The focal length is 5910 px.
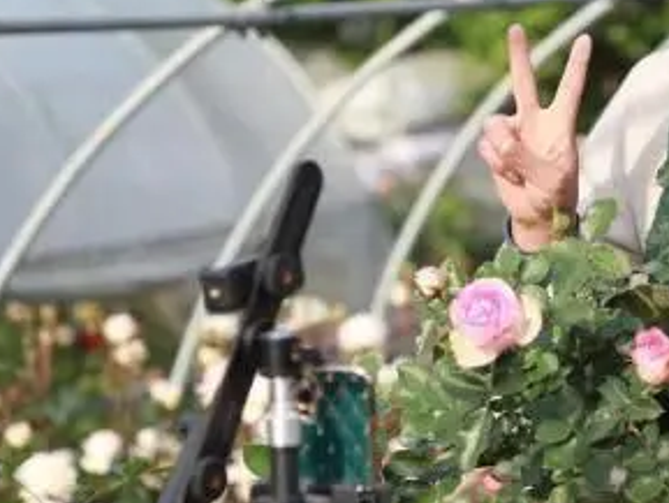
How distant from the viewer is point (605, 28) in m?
18.2

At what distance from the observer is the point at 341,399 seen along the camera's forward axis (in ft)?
11.1

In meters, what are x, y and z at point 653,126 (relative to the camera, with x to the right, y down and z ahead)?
(0.24, -0.09, 4.39)

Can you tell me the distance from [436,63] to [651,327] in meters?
16.9

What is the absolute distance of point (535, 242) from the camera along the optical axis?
4142 millimetres

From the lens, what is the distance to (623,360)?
396 cm

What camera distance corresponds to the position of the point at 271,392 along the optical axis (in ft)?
10.8

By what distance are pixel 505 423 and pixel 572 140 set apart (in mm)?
244

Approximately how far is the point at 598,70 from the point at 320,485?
1544 centimetres

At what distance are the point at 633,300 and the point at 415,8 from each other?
4.74 metres

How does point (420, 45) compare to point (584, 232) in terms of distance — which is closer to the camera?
point (584, 232)

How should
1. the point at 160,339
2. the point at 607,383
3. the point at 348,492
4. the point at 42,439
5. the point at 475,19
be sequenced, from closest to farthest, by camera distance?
the point at 348,492, the point at 607,383, the point at 42,439, the point at 160,339, the point at 475,19

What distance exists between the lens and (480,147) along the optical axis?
4.17 m

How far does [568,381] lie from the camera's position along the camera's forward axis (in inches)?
154

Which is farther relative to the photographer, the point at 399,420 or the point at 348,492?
the point at 399,420

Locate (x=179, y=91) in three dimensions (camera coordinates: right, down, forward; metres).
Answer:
(-0.31, -0.32, 11.91)

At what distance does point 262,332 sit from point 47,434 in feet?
17.7

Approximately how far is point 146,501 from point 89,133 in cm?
380

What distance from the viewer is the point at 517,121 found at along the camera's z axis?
410cm

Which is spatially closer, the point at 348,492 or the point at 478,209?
the point at 348,492

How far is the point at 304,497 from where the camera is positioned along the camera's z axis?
10.8 feet

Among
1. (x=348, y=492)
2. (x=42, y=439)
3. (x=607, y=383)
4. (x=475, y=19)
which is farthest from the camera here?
(x=475, y=19)

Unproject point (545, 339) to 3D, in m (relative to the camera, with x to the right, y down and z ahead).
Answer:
(0.14, 0.06, 3.89)
